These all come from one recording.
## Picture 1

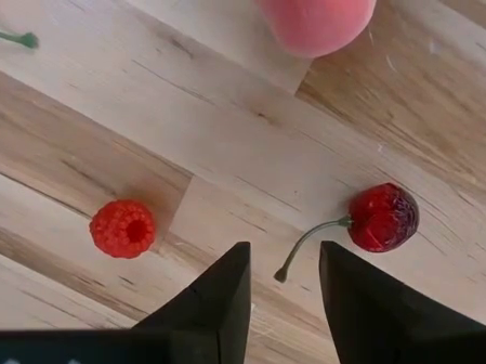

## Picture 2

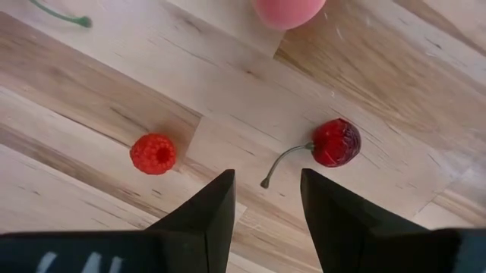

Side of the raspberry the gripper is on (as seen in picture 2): right
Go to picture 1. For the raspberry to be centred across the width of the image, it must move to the right.
